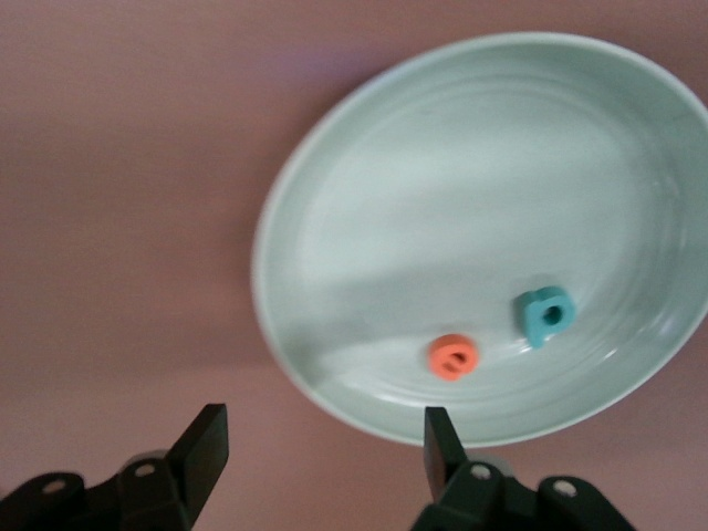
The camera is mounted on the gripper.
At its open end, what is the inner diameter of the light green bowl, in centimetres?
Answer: ~18.9 centimetres
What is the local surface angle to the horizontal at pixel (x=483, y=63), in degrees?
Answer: ~46 deg
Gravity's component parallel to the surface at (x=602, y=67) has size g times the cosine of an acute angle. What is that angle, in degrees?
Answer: ~35 deg
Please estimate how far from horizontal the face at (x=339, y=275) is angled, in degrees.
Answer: ~7 deg
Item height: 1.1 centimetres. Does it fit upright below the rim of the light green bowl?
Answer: yes
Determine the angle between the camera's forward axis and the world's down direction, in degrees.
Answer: ~29 deg
